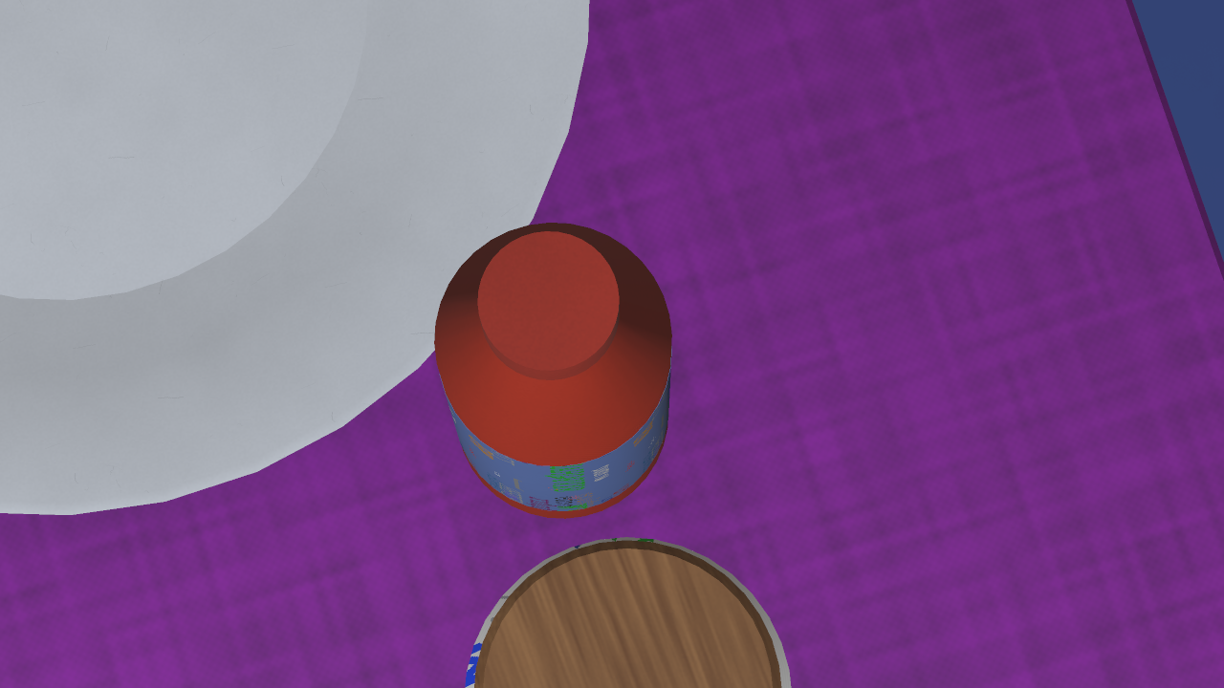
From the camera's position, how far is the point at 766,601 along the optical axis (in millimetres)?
1007

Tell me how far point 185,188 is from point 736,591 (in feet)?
0.736

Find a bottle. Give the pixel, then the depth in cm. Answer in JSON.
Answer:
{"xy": [557, 368], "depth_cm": 85.7}

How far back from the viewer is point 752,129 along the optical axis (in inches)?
40.44

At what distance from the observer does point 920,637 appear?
39.57 inches

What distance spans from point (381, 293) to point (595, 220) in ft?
0.195

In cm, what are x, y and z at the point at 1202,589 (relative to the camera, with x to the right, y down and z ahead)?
(14.6, 6.1, 100.7)

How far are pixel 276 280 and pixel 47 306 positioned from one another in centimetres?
5.8

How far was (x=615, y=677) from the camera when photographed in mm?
863

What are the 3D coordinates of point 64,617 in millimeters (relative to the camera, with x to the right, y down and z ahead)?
(-136, 68, 1007)

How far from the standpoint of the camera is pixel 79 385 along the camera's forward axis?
1.006 m

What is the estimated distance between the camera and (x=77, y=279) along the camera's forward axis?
1.018m

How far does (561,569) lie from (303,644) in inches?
6.15

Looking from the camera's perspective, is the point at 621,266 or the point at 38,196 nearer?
the point at 621,266

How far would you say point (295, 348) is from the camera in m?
1.004

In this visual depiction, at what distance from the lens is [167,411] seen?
3.282 ft

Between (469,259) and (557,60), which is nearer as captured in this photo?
(469,259)
